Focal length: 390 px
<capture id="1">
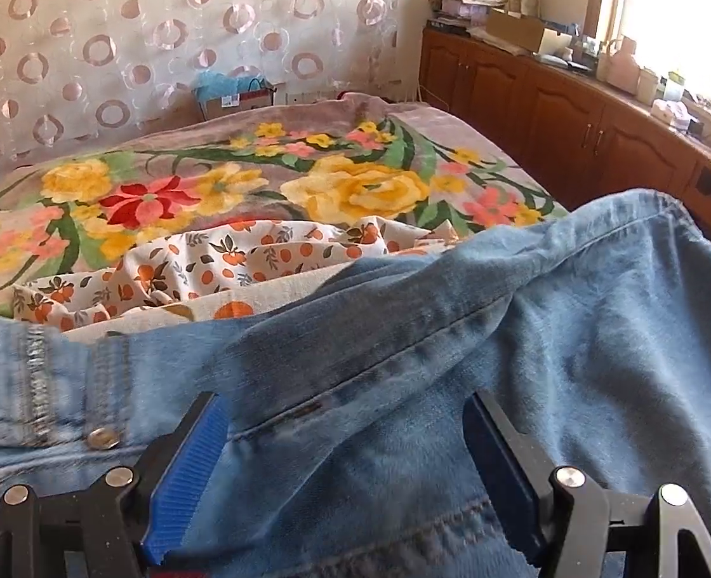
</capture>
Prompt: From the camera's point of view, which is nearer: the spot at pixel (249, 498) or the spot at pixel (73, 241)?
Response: Going with the spot at pixel (249, 498).

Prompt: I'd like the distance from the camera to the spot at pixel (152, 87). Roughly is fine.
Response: Looks like 1.37 m.

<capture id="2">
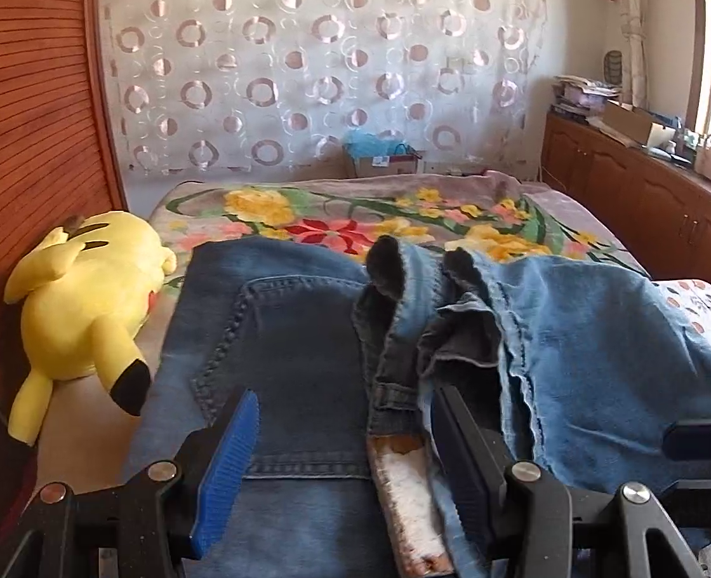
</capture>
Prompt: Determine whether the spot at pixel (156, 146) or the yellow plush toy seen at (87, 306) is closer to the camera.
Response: The yellow plush toy seen at (87, 306) is in front.

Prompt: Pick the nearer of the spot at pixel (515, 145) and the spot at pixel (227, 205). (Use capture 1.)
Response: The spot at pixel (227, 205) is in front.

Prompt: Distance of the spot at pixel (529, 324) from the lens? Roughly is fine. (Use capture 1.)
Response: It's about 0.15 m away.

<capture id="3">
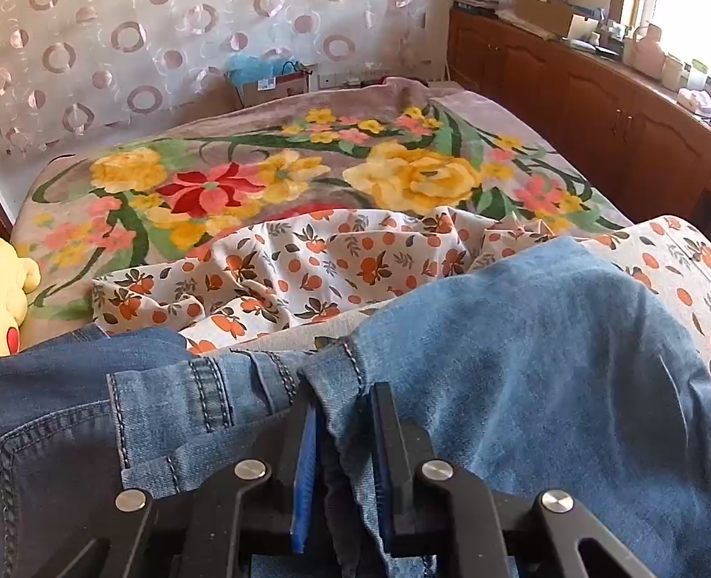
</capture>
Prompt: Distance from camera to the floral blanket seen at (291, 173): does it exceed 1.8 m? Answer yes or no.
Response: no

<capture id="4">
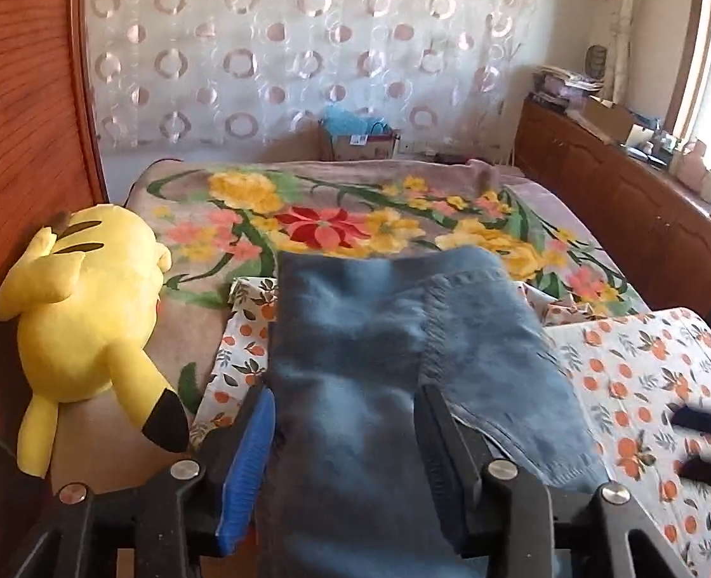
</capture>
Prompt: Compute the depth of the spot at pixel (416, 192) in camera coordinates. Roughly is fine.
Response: Estimated at 1.16 m.

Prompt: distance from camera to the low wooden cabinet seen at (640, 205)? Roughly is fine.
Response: It's roughly 1.34 m from the lens.

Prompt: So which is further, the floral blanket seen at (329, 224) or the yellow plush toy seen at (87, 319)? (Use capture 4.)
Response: I think the floral blanket.

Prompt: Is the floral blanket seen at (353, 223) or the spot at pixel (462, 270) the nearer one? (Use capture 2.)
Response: The spot at pixel (462, 270) is nearer.

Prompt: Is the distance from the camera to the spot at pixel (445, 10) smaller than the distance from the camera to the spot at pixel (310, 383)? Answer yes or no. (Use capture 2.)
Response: no

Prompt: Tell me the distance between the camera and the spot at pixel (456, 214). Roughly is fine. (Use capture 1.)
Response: Maybe 0.76 m.

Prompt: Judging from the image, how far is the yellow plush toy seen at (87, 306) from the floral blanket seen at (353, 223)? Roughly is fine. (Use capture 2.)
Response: It's about 0.72 m.

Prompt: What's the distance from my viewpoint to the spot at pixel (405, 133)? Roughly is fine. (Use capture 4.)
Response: It's 1.90 m away.

